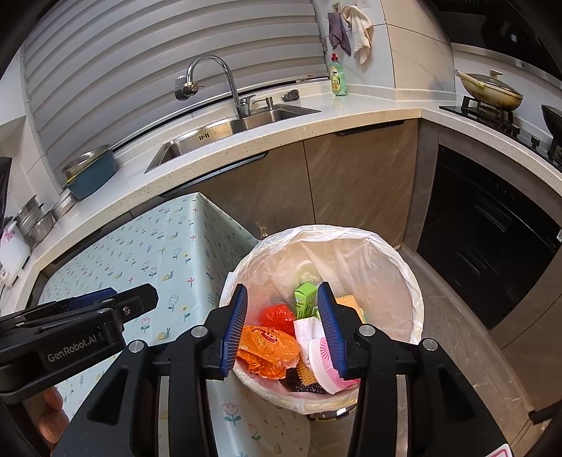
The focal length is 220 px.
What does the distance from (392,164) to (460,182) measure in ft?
0.915

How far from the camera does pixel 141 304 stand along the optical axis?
0.113 m

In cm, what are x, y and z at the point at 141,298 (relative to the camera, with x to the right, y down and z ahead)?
(-9.1, 4.0, 11.5)

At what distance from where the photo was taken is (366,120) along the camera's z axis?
548 mm

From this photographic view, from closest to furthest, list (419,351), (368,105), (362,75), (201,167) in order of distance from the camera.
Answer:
(419,351) < (201,167) < (368,105) < (362,75)

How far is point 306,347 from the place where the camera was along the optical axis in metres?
0.268

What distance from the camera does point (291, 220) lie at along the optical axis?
0.695 meters

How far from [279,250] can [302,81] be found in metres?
1.071

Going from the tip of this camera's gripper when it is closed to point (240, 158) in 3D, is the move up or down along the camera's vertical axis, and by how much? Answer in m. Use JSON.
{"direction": "up", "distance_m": 0.226}

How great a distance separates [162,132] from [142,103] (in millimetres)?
200

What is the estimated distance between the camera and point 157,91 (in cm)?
73.0

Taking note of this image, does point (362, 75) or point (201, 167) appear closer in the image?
point (201, 167)

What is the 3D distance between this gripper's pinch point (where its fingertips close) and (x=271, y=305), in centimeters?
24.6

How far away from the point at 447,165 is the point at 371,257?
636 mm

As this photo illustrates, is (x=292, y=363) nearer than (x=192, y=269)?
Yes

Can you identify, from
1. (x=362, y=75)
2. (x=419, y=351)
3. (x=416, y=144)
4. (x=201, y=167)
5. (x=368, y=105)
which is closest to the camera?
(x=419, y=351)

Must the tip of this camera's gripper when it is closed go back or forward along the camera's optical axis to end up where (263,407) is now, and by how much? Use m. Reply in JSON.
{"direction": "forward", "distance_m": 0.069}

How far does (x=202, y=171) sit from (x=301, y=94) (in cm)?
78.9

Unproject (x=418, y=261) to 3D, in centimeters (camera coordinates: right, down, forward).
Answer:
(71.1, 12.7, 97.6)

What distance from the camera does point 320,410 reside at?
0.148 metres

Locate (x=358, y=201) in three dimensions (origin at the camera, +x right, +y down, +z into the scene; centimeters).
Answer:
(27.6, -12.8, 75.1)

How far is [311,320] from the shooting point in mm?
297

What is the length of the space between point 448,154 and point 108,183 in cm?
127.8

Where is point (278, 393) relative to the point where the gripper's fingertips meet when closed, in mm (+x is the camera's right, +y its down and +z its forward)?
(-5, 114, 40)

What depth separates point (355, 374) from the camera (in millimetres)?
62

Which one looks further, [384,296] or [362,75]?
[362,75]

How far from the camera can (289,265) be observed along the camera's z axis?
34.5 cm
